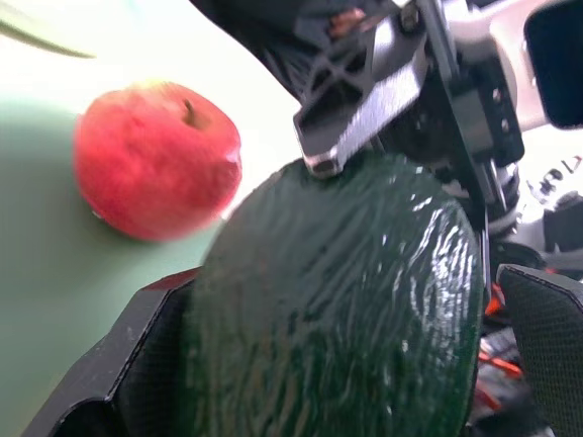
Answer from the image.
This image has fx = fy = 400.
[request] How wide does the pinkish-red apple measure?
a: 2.8in b: 6.1in
[reply] a: 2.8in
[request] What depth would a depth sensor at the camera report for the pinkish-red apple?
a: 12.3in b: 6.5in c: 23.1in d: 43.5in
[reply] b: 6.5in
